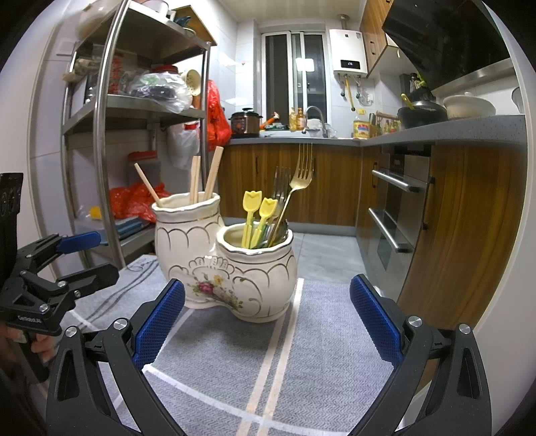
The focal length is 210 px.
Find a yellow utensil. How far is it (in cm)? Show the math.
Pixel: (252, 197)
Edge pixels: (250, 238), (252, 190)
Apparent size = √((252 − 250)² + (238 − 190)²) = 48 px
Physical size ≈ 5.7 cm
Depth = focal length × physical size / apparent size = 210 × 5.7 / 48 = 24.9 cm
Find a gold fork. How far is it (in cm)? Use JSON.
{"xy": [302, 177], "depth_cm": 25.0}
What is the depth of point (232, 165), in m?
1.703
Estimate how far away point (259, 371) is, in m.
0.157
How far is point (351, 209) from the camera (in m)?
1.587
